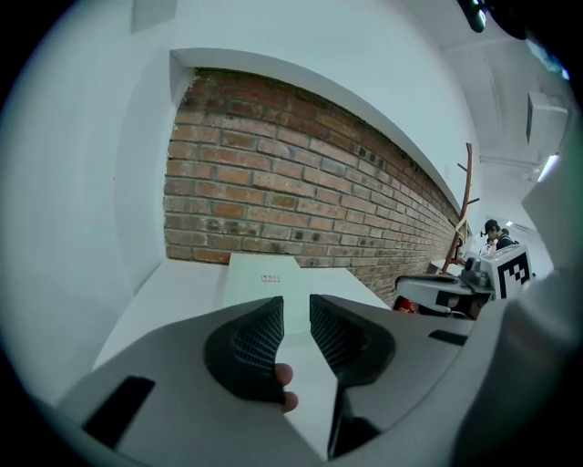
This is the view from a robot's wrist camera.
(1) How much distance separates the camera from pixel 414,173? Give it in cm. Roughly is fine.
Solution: I'd estimate 68 centimeters.
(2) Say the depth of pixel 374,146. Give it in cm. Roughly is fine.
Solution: Close to 54 centimeters.
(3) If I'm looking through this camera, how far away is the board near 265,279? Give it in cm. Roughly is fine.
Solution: Close to 36 centimeters.
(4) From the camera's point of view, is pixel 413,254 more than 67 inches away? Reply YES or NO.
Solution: NO.
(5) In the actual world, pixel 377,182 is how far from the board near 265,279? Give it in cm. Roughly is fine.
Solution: Estimated: 66 centimeters.
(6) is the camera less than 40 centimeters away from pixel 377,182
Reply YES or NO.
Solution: NO.
